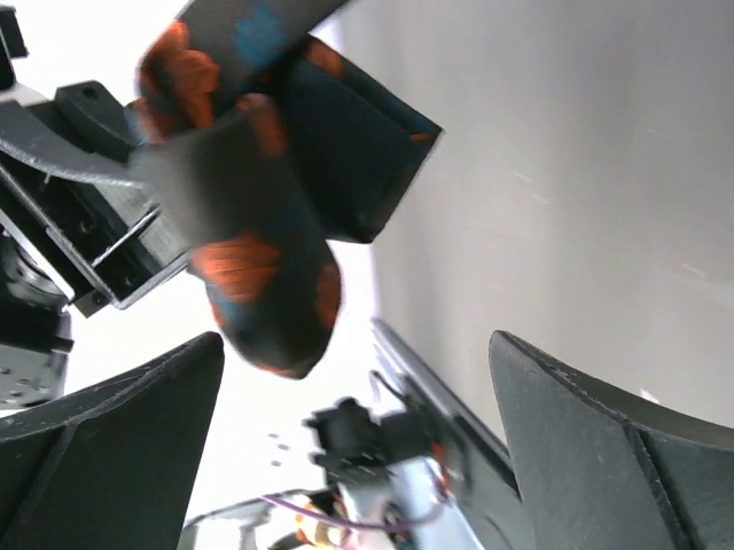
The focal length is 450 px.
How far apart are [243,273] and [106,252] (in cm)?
11.5

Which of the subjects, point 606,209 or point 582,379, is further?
point 606,209

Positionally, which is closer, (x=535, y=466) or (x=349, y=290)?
(x=535, y=466)

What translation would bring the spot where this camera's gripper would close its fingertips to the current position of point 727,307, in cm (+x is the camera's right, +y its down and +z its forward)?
(14.0, -0.9, 1.9)

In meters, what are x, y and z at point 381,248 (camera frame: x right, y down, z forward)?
(0.022, -0.046, 0.670)

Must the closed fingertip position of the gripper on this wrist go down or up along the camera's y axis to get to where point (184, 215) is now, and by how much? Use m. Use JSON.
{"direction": "up", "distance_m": 0.036}

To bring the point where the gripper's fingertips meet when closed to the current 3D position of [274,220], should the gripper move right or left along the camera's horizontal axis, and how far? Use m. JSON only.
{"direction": "left", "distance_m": 0.020}

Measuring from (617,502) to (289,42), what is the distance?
133 mm

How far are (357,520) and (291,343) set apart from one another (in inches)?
33.05

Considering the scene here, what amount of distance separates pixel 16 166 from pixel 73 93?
51 mm

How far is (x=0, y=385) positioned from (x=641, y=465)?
0.360 metres

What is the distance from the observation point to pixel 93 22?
649 mm

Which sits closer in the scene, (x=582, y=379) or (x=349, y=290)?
(x=582, y=379)

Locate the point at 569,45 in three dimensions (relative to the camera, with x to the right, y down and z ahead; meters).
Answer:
(0.100, -0.116, 0.220)

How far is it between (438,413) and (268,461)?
0.655ft

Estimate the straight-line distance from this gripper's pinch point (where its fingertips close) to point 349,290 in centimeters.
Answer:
68.2

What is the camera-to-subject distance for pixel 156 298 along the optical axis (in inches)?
29.70

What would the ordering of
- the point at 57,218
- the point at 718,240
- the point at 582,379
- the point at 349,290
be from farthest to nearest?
the point at 349,290
the point at 57,218
the point at 718,240
the point at 582,379

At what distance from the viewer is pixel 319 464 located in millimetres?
496

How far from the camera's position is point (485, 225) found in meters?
0.342

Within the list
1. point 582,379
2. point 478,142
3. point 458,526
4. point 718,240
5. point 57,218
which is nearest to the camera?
point 582,379

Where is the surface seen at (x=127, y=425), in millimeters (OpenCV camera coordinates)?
(-47, 29, 87)

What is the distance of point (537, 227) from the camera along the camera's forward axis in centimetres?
27.8

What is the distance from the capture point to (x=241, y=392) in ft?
2.711

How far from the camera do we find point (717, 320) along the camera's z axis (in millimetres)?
173

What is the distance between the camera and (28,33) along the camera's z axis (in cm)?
63.5

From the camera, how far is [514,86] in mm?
271
